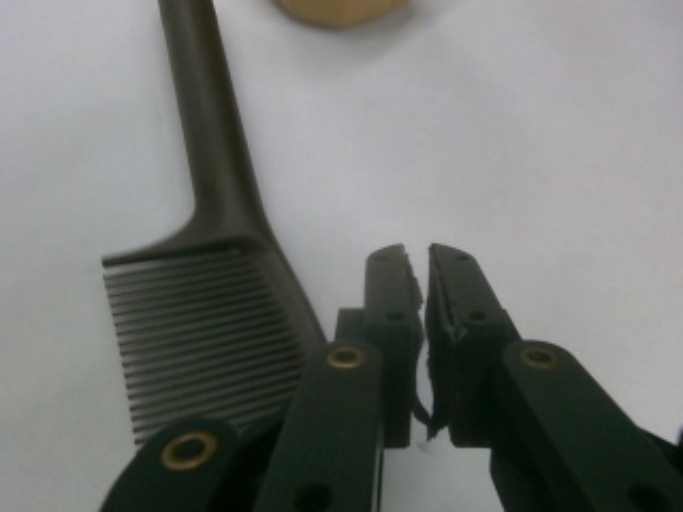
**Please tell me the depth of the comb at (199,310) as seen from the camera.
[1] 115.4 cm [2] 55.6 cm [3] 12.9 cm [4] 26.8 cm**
[3]

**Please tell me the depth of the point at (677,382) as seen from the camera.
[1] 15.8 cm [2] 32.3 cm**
[1]

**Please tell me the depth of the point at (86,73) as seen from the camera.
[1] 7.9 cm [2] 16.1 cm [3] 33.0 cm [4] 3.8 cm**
[2]

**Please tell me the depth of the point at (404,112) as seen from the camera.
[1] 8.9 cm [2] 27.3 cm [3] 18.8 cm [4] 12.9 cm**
[3]

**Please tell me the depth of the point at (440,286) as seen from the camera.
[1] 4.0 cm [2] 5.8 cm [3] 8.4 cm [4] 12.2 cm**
[3]

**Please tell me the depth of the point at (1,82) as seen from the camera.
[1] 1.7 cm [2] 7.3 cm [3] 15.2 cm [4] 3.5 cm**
[3]

